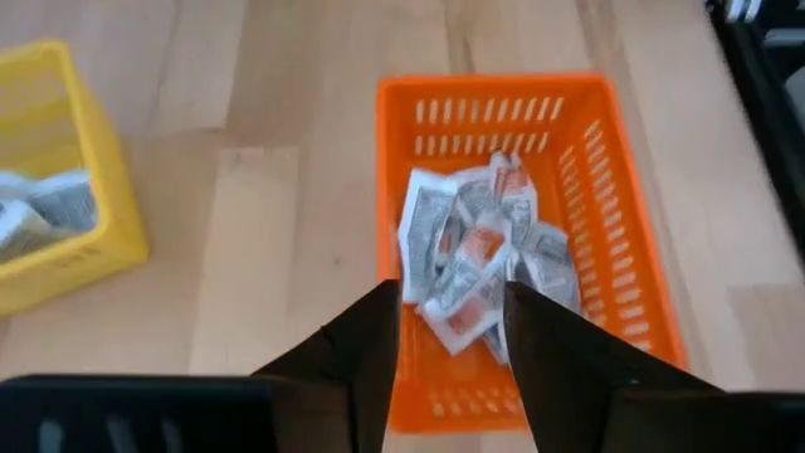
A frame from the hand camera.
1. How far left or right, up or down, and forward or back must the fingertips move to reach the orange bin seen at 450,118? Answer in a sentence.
Move the gripper 1 centimetre to the right, 4 centimetres up and 12 centimetres forward.
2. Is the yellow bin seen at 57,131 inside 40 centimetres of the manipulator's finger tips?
yes
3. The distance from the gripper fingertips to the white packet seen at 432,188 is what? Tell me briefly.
It measures 9 centimetres.
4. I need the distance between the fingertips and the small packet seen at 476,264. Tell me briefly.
Close to 9 centimetres.
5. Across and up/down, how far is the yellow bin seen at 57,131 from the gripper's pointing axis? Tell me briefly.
Move 21 centimetres left and 3 centimetres up.
